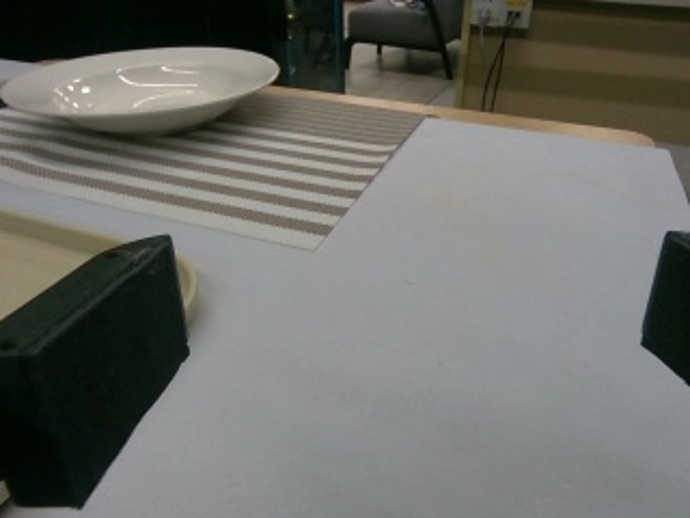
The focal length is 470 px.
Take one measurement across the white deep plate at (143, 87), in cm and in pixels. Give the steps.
True size ≈ 19.6 cm
Edge pixels: (1, 90), (257, 90)
Apparent size = 257 - 1 = 256 px
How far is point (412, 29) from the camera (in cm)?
250.7
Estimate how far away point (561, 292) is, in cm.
21.9
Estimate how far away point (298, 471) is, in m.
0.145
